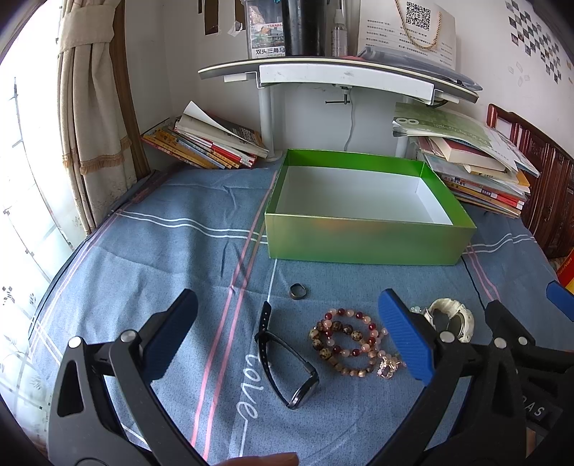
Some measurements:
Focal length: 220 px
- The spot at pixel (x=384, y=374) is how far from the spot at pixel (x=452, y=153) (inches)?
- 14.1 in.
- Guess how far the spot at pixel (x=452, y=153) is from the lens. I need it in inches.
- 11.4 in.
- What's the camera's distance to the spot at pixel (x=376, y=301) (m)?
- 0.229 m.
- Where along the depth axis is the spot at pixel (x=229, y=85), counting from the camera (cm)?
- 49.3 cm.
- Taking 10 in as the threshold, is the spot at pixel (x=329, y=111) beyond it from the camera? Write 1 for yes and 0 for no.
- 1
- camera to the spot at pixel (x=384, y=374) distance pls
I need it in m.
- 0.159 m.
